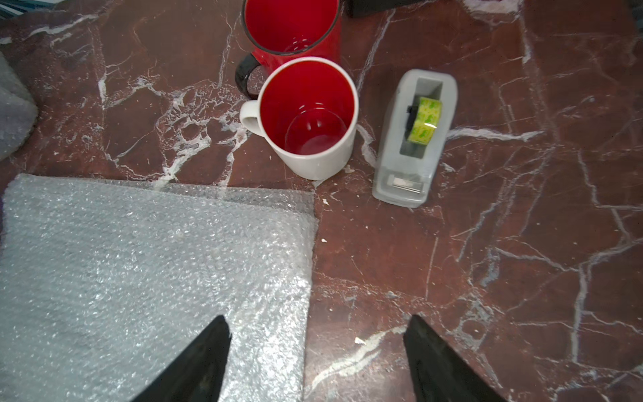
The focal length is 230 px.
Could you tell me the side and height adjustment to line the gripper up with the red mug at (291, 29) (centimeters)?
Answer:
left 3.0 centimeters; up 13.2 centimeters
How far must I translate sideways so my jaws align with the bubble wrap at (124, 264) (centimeters)?
Answer:
left 23.5 centimeters
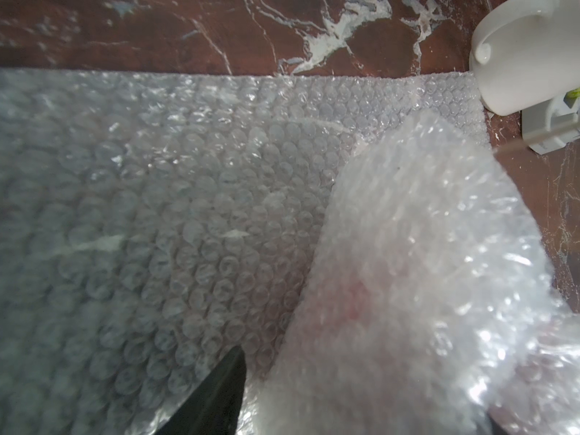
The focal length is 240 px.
Could you tell me the side and height adjustment to line the gripper up with the white mug (centimeters)?
Answer:
right 16.9 centimeters; up 11.5 centimeters
How far must I translate sideways so my jaws align with the bubble wrap at (157, 183) (centimeters)?
Answer:
left 7.6 centimeters
